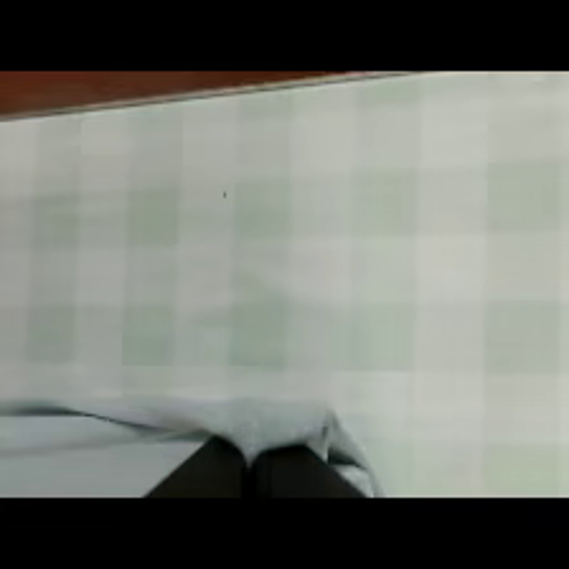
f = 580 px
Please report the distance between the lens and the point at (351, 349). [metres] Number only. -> 0.363
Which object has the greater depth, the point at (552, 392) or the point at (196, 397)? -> point at (196, 397)
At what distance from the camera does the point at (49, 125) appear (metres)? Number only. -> 0.430
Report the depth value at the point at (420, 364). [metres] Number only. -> 0.354
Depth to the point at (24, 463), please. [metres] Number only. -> 0.415
